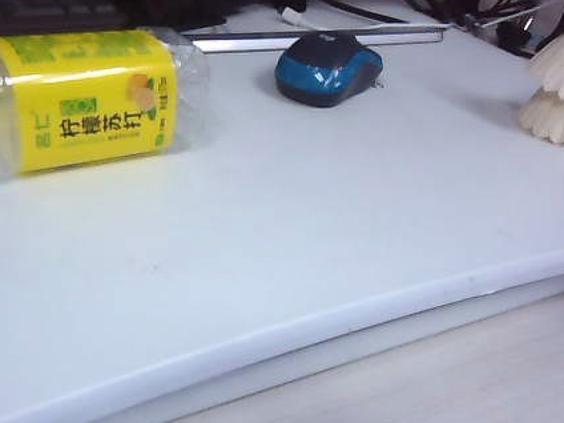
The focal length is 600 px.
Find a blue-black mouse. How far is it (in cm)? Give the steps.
Location: (326, 67)
Endpoints: (329, 32), (329, 105)
Size in pixels = 105 - 32 = 73 px
Real size ≈ 5.1 cm
Distance = focal length × real size / size in pixels = 600 × 5.1 / 73 = 41.9 cm
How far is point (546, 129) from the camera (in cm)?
41.5
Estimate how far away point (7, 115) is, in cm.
27.6
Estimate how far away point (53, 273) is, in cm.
25.2
